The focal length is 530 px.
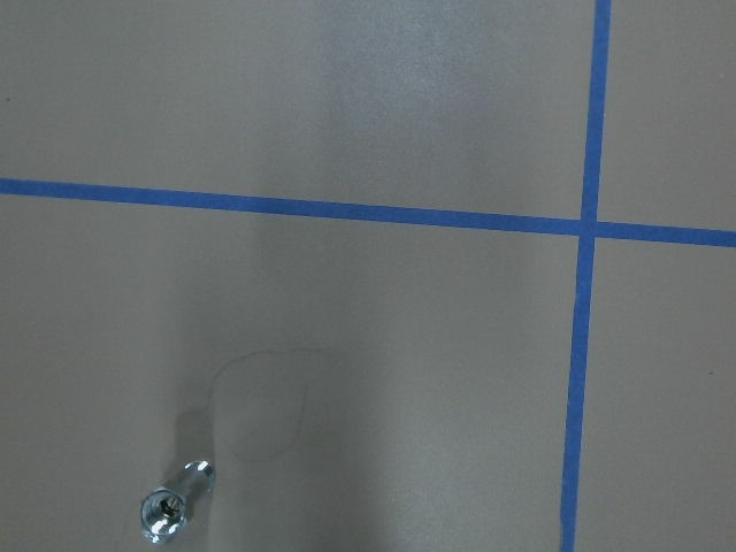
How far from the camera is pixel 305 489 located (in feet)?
1.10

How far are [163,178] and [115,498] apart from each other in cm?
20.7

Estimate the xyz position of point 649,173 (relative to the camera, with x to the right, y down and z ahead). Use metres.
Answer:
(0.178, -0.064, 0.335)

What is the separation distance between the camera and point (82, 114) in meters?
0.34

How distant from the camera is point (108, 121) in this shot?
0.34 metres

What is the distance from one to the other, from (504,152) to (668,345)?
0.524ft

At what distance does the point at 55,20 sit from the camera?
0.35 m

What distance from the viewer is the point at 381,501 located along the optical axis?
335 millimetres

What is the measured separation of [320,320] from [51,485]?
203mm

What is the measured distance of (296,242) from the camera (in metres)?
0.34

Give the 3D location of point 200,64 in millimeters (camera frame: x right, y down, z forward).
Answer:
(-108, -135, 343)

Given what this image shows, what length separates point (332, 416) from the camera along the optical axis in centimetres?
33.7

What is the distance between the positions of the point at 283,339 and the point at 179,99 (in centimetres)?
16.9

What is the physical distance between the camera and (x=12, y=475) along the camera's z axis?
13.36 inches

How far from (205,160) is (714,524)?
396mm

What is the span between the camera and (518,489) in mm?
333

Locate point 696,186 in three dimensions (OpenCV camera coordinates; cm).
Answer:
(20.7, -5.5, 33.5)

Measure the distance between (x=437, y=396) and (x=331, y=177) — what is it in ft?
0.51
